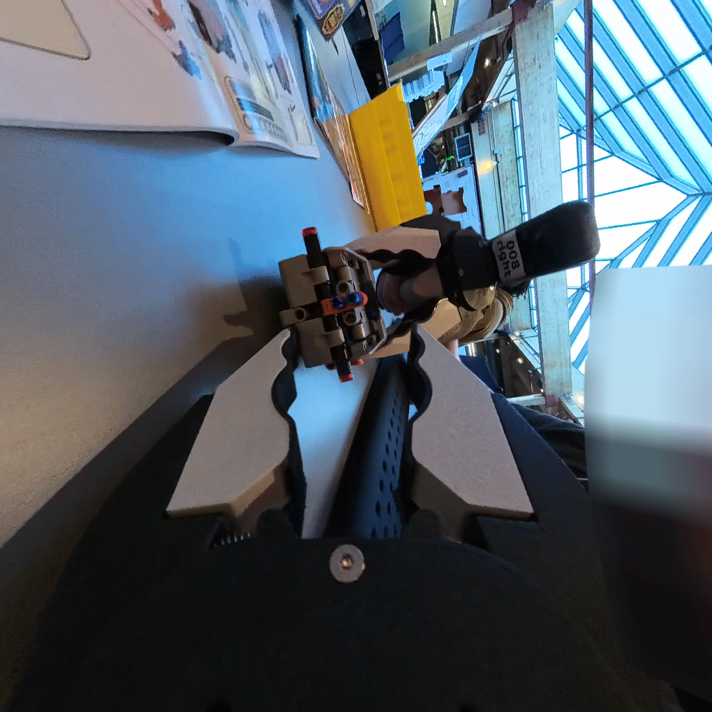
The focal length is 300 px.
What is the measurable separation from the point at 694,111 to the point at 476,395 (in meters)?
7.689

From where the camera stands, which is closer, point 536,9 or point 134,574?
point 134,574

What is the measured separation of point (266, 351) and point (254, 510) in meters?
0.060

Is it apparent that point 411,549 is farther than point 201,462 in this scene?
No

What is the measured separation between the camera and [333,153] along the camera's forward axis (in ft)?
1.241

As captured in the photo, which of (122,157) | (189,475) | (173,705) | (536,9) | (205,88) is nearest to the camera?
(173,705)

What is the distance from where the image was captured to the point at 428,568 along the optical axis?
49 mm

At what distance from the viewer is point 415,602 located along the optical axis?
4.6 centimetres

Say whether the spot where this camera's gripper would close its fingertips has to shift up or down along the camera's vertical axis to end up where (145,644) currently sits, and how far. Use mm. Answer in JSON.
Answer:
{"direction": "down", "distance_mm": 55}

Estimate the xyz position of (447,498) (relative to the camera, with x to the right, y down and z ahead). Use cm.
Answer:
(2.0, 3.1, 6.5)

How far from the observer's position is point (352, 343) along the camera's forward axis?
0.158 m

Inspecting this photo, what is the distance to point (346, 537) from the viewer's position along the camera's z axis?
0.173m

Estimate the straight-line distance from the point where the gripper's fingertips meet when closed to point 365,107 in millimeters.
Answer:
592

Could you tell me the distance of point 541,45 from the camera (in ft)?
16.346

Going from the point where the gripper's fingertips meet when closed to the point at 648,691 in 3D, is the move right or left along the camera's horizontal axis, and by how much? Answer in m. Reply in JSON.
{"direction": "right", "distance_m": 0.040}

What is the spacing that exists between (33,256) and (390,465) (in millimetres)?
255

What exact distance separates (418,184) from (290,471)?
620 millimetres

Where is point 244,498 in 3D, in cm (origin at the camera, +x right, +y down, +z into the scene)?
(-2.4, 3.1, 6.4)

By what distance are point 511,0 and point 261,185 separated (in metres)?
7.717

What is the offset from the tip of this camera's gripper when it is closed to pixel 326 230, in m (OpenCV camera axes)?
(-0.029, -0.109, 0.141)

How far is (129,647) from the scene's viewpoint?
4.2 centimetres

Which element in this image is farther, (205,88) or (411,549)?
(205,88)

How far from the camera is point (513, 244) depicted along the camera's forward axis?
25.0cm

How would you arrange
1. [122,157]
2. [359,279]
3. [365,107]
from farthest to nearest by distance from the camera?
[365,107]
[359,279]
[122,157]

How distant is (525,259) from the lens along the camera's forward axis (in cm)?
24.3

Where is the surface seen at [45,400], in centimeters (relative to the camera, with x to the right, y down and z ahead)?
(-7.1, 1.0, 6.8)

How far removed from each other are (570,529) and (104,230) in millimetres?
139
